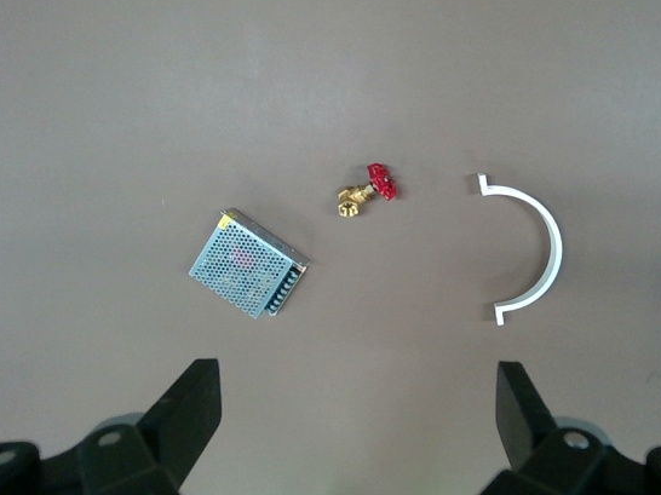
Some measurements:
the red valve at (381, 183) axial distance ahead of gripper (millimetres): 415
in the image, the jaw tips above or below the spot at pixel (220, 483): above
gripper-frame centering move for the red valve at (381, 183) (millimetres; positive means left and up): [-3, 58]
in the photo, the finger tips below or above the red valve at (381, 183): below
